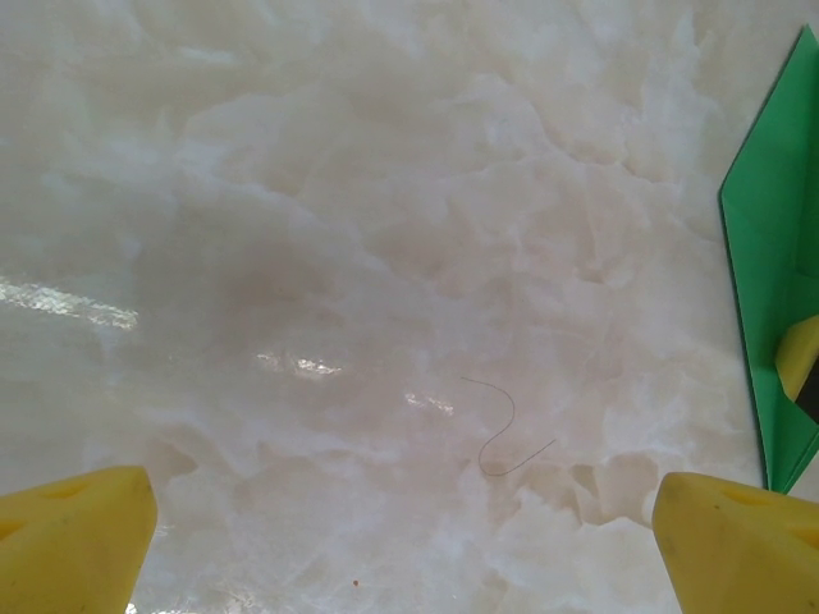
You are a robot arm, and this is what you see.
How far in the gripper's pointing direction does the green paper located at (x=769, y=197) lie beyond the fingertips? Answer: Approximately 14.1 centimetres.
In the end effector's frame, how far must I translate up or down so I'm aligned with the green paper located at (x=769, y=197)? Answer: 2.3 centimetres up.
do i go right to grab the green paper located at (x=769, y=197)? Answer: yes
